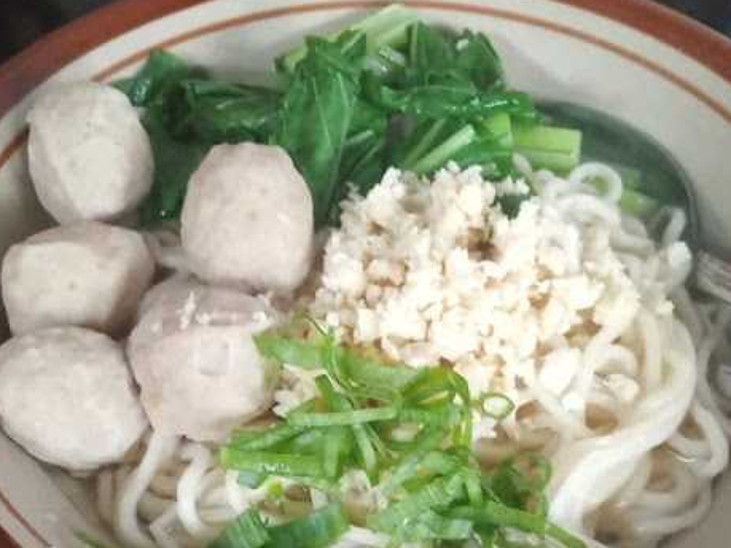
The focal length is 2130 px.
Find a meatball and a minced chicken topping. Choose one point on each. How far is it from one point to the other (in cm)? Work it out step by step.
Meatball: pixel (201, 359), depth ≈ 45.8 cm
Minced chicken topping: pixel (491, 287), depth ≈ 47.6 cm
Offset across the image ≈ 6.6 cm
Depth offset = 47.6 - 45.8 = 1.8 cm
Distance = √(offset across the image² + depth offset²) = √(6.6² + 1.8²) = 6.8 cm
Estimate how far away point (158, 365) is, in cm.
46.1
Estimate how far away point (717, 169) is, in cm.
52.0
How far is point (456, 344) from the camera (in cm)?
47.0
